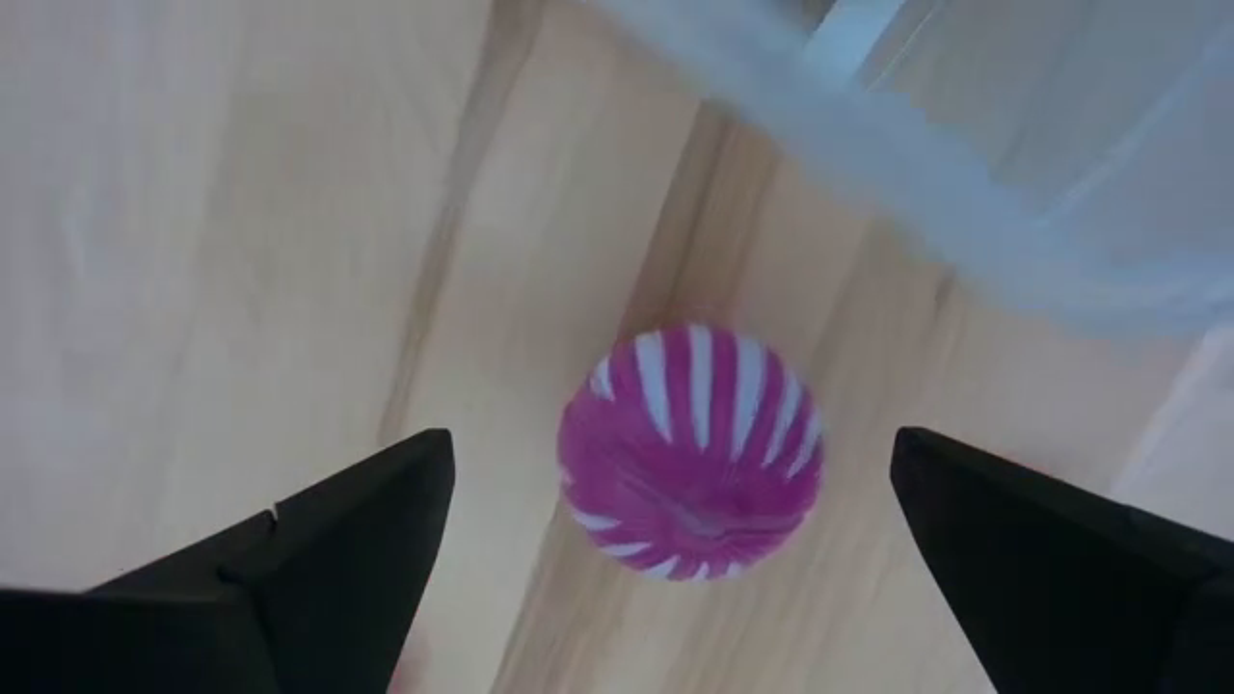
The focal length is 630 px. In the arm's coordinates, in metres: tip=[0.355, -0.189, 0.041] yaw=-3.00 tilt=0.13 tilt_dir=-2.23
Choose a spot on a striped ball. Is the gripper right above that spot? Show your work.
Striped ball: pixel (691, 425)
Going straight down, the gripper lands at: (666, 430)
Error right in the image ≈ 0.005 m
Error up in the image ≈ 0.001 m
Image right, in the arm's axes = (cos(yaw), sin(yaw)) = (cos(-3.00), sin(-3.00)) = (-0.990, -0.141)
Image up, in the arm's axes = (-sin(yaw), cos(yaw)) = (0.141, -0.990)
Move = error right × image right + error up × image up = 0.005 × (-0.990, -0.141) + 0.001 × (0.141, -0.990) = (-0.005, -0.002) m
Target = tip + move = (0.355, -0.189) + (-0.005, -0.002) = (0.350, -0.191) m
Length of the move = √((-0.005)² + (-0.002)²) = 0.005 m
Lined up (within 0.02 m)? 0.005 < 0.02, so yes
